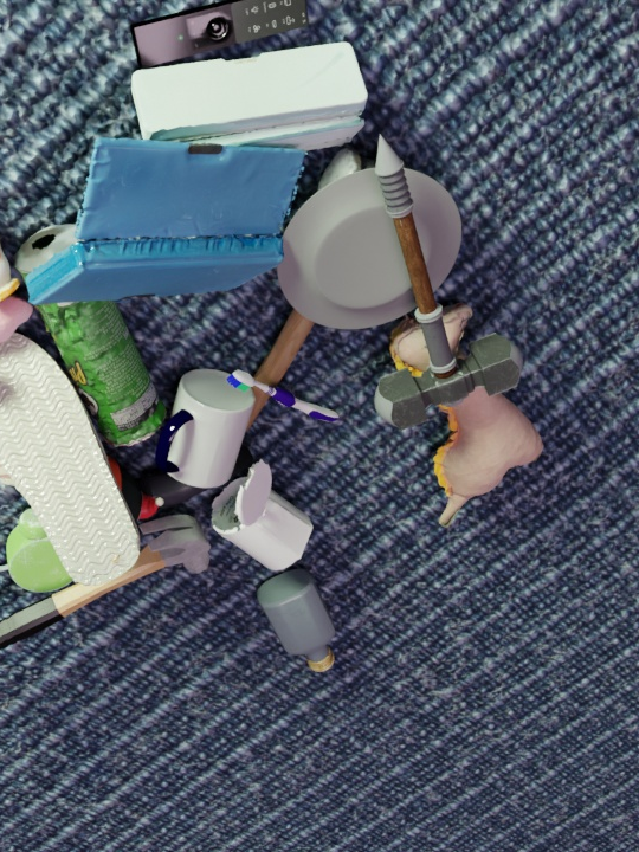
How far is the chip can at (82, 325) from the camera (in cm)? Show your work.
Edges: (38, 230), (144, 441)
True size across the line of sight ~ 22.4 cm
Size in pixels = sqrt((144 - 38)**2 + (441 - 230)**2) = 236 px
Focal length ~ 1090 px
Depth = focal length * true size / size in pixels = 1090 * 22.4 / 236 = 103.5 cm
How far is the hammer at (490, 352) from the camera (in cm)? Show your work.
Edges: (387, 142), (387, 421)
True size across the line of sight ~ 26.2 cm
Size in pixels = 421 - 142 = 279 px
Depth = focal length * true size / size in pixels = 1090 * 26.2 / 279 = 102.4 cm
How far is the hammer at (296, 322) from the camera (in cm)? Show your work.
Edges: (344, 148), (251, 423)
True size across the line of sight ~ 29.0 cm
Size in pixels = sqrt((344 - 251)**2 + (423 - 148)**2) = 290 px
Depth = focal length * true size / size in pixels = 1090 * 29.0 / 290 = 109.0 cm
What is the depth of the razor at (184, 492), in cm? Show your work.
Edges: (141, 490), (254, 460)
True size across the line of sight ~ 12.8 cm
Size in pixels = sqrt((254 - 141)**2 + (490 - 460)**2) = 117 px
Depth = focal length * true size / size in pixels = 1090 * 12.8 / 117 = 119.2 cm
